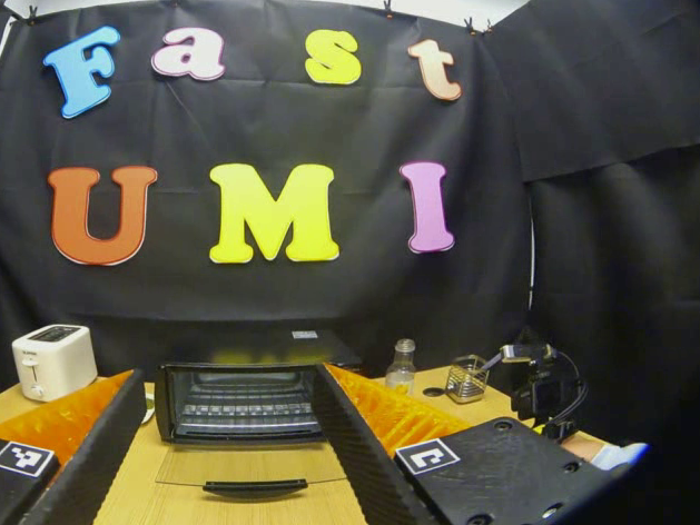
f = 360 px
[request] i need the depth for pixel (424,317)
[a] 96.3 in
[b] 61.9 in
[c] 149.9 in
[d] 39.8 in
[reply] [d] 39.8 in
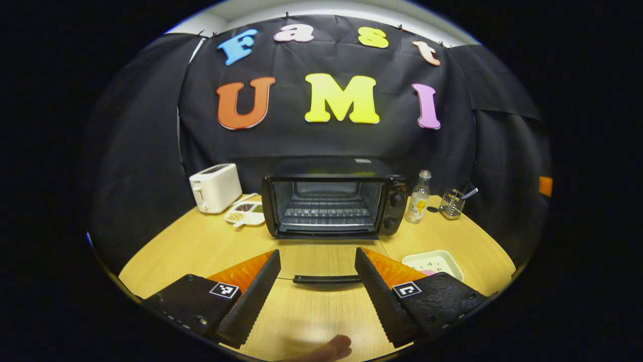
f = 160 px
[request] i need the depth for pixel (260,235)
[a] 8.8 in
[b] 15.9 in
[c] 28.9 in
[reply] [b] 15.9 in
